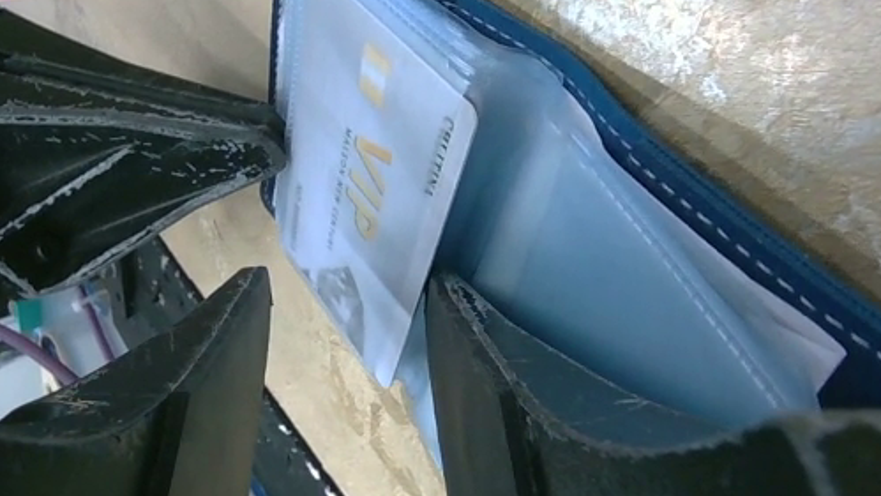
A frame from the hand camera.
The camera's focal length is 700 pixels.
**Depth reading at the blue card holder at (867, 378)? [centimetres] Digits only.**
8.3

**In this wrist-cam shot, is the blue card holder at (867, 378) right of the fingers? Yes or no?**
yes

